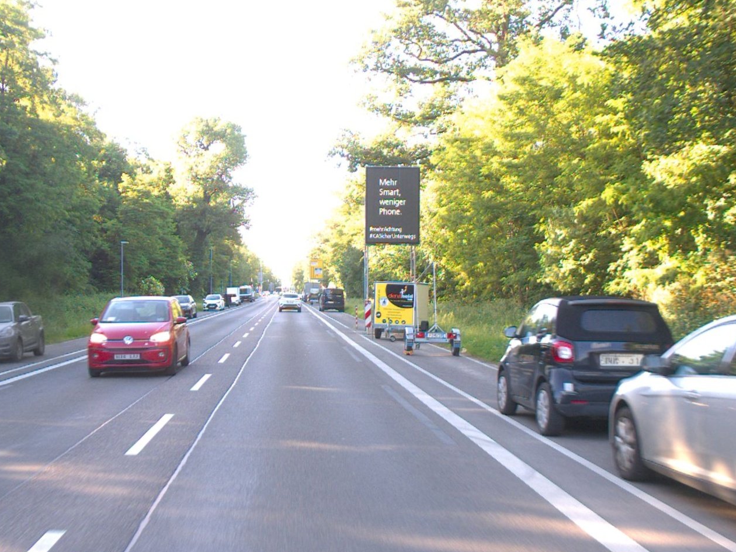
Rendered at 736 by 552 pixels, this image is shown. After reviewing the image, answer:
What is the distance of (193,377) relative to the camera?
1675 cm

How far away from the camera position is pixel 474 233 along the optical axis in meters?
40.2

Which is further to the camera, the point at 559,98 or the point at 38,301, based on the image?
the point at 559,98

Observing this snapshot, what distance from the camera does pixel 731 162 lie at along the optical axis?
23950 mm

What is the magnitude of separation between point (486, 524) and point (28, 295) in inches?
714

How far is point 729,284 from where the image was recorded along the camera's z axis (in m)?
24.5

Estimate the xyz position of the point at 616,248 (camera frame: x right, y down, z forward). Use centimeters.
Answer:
(960, -101, 3720)

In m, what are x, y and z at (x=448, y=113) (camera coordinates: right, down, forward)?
(4.87, -9.38, 57.60)

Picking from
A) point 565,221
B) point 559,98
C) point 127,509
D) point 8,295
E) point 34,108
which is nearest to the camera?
point 127,509

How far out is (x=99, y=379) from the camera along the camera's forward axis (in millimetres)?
16654

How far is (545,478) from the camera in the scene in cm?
818

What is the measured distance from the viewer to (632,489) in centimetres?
781

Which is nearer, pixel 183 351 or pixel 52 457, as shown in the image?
pixel 52 457

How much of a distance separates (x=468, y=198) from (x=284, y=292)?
111ft

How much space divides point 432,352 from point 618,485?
57.7 ft

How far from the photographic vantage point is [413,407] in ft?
42.4

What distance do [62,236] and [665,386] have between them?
5625cm

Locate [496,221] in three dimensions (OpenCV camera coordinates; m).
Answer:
(6.13, -2.48, 45.66)

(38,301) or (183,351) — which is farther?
(38,301)

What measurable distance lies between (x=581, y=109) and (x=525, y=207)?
6.43m

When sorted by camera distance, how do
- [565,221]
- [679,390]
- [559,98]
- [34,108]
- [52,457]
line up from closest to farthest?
[679,390] → [52,457] → [565,221] → [559,98] → [34,108]

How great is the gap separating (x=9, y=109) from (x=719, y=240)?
3646cm

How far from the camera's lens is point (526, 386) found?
11.9m
